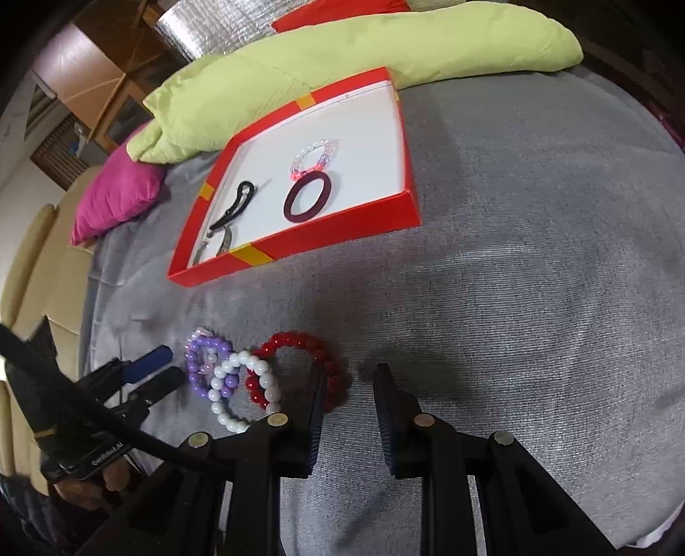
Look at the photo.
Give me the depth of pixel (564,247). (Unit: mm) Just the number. 114
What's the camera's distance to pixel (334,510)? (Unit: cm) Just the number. 11.7
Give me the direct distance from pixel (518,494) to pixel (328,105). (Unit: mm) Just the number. 411
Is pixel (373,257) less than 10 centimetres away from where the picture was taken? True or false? False.
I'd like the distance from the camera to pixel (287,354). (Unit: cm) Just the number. 16.5
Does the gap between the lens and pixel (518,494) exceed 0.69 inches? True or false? True.
